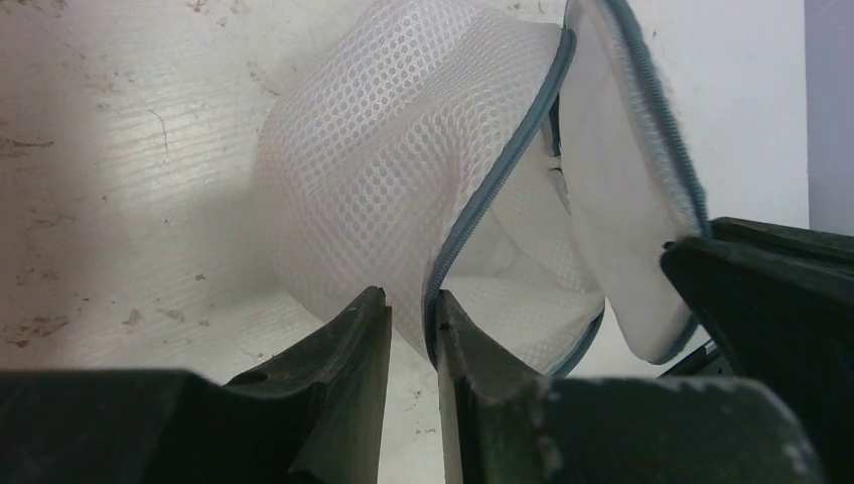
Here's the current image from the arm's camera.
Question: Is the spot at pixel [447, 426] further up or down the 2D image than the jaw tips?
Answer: Down.

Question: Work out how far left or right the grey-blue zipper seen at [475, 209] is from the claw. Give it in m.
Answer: Right: 0.021 m.

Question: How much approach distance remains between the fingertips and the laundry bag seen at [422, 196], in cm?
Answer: 2.7 cm.

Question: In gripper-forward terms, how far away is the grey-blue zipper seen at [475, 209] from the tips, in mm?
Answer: 16 mm.

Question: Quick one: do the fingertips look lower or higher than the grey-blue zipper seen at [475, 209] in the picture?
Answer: Lower.

